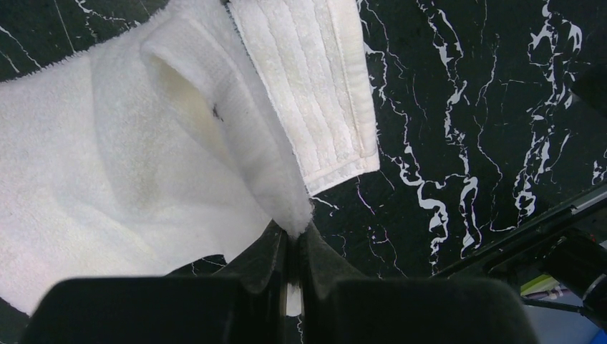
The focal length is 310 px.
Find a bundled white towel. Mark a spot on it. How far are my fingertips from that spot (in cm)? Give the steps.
Where the fingertips would meet: pixel (293, 214), depth ~ 14.9 cm
Bundled white towel: pixel (152, 173), depth ~ 21.7 cm
Forward = object depth - fingertip depth = 21.7 - 14.9 = 6.8 cm
Right of the fingertips ~ -10.0 cm
Down from the fingertips ~ -2.0 cm
Straight-line distance = sqrt(forward**2 + right**2 + down**2) = sqrt(6.8**2 + (-10.0)**2 + (-2.0)**2) = 12.3 cm
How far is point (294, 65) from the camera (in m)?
0.211
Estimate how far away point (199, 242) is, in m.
0.253
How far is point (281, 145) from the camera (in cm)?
12.5
